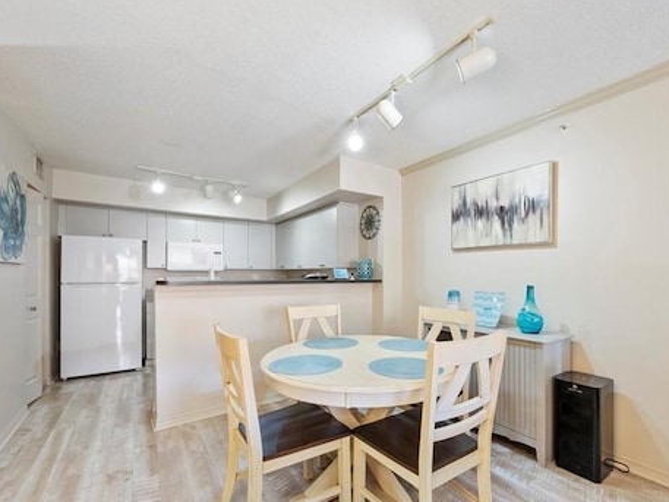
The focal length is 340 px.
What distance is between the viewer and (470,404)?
1.28 meters

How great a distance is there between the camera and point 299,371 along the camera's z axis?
1557mm

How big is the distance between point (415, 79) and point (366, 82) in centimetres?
28

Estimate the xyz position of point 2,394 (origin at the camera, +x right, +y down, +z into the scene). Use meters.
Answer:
(-2.22, 0.99, 2.43)

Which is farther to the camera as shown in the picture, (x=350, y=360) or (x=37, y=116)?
(x=37, y=116)

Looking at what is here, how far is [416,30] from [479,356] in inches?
58.4

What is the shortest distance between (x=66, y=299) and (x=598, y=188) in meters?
4.94

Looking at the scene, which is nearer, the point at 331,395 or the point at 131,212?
the point at 331,395

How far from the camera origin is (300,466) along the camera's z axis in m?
2.00

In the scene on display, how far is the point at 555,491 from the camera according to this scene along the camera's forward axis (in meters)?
1.62

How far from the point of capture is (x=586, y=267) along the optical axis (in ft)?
6.78

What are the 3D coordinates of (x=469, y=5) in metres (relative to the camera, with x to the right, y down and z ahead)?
(0.58, -1.02, 1.47)

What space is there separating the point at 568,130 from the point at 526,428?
197 cm

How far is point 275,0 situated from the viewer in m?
1.52

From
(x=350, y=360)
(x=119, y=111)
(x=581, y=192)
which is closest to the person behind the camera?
(x=350, y=360)

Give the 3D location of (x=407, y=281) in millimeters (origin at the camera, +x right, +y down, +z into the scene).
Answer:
(807, 346, 3550)

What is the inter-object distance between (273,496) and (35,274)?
329 cm

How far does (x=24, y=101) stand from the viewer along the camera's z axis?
2542 mm

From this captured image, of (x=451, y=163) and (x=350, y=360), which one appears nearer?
(x=350, y=360)

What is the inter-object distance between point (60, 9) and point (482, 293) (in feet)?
9.53

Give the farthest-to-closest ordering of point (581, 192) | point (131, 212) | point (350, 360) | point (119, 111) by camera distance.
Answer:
point (131, 212)
point (119, 111)
point (581, 192)
point (350, 360)

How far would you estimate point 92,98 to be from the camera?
2465mm

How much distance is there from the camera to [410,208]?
3554 mm
